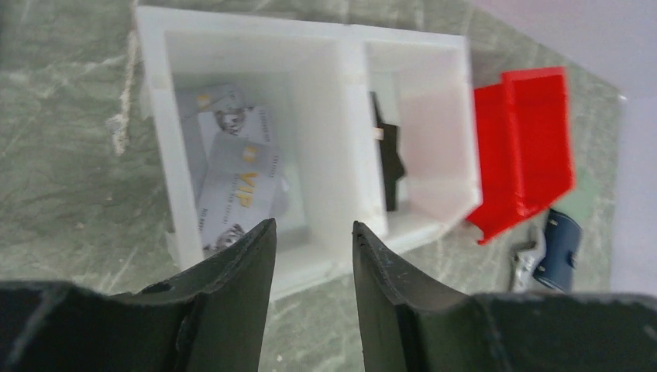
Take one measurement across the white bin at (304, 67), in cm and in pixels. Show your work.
True span ~ 17.9 cm
Edges: (302, 22), (322, 281)
Span in pixels = sqrt((322 - 302)**2 + (281 - 22)**2) = 260 px
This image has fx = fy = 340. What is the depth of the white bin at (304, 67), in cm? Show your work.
Depth = focal length * true span / span in pixels = 340 * 17.9 / 260 = 23.4 cm
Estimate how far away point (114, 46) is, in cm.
21.3
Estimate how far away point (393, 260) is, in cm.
9.8
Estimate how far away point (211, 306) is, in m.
0.07
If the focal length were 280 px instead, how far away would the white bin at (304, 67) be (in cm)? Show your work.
Depth = focal length * true span / span in pixels = 280 * 17.9 / 260 = 19.3 cm
